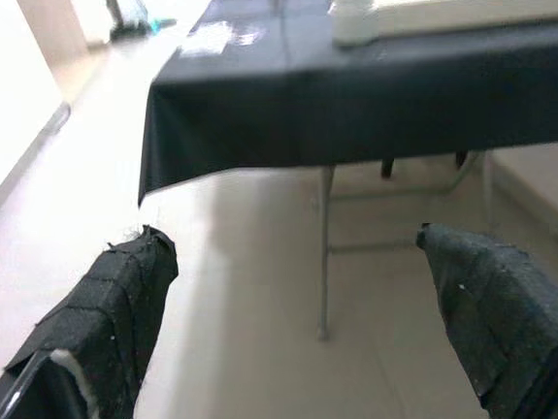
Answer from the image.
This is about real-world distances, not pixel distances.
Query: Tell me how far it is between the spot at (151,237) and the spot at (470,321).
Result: The direct distance between the spot at (151,237) and the spot at (470,321) works out to 0.074 metres.
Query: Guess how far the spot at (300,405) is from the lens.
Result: Measured from the camera, the spot at (300,405) is 0.845 metres away.
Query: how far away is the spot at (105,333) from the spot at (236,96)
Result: The direct distance between the spot at (236,96) and the spot at (105,333) works out to 0.421 metres.
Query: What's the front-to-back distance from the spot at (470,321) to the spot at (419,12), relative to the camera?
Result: The front-to-back separation from the spot at (470,321) back to the spot at (419,12) is 0.397 metres.
